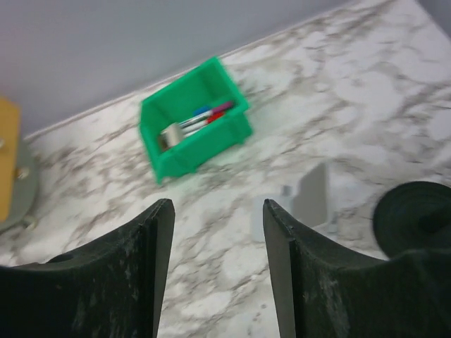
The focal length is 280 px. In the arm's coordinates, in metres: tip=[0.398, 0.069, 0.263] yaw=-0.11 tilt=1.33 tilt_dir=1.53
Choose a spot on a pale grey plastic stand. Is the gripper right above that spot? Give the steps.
Pale grey plastic stand: pixel (307, 201)
Where the gripper would land: (281, 263)
Error right in the image ≈ 0.045 m
Error up in the image ≈ 0.052 m
Image right, in the arm's axes = (cos(yaw), sin(yaw)) = (cos(-0.11), sin(-0.11)) = (0.994, -0.110)
Image up, in the arm's axes = (-sin(yaw), cos(yaw)) = (0.110, 0.994)
Move = error right · image right + error up · image up = 0.045 · (0.994, -0.110) + 0.052 · (0.110, 0.994) = (0.050, 0.047) m
Target = tip + move = (0.398, 0.069) + (0.050, 0.047) = (0.448, 0.116) m
Distance to move = √(0.050² + 0.047²) = 0.069 m
Lined up (within 0.02 m)? 0.069 ≥ 0.02, so no
